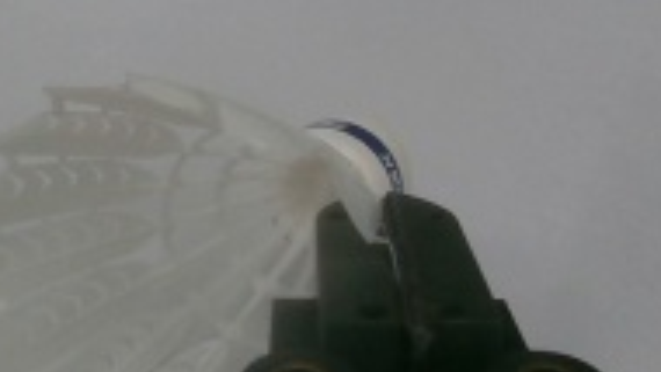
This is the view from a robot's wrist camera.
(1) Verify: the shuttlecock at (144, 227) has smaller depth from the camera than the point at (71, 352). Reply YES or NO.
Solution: NO
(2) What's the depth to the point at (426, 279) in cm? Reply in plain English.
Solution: Maybe 9.1 cm.
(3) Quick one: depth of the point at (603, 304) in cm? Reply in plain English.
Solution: Roughly 19.9 cm from the viewpoint.
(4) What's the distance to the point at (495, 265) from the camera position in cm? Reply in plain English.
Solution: 19.3 cm from the camera.
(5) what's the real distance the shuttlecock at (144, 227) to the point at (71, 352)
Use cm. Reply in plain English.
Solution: Around 3.5 cm.
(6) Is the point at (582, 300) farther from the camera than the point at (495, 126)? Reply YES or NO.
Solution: NO
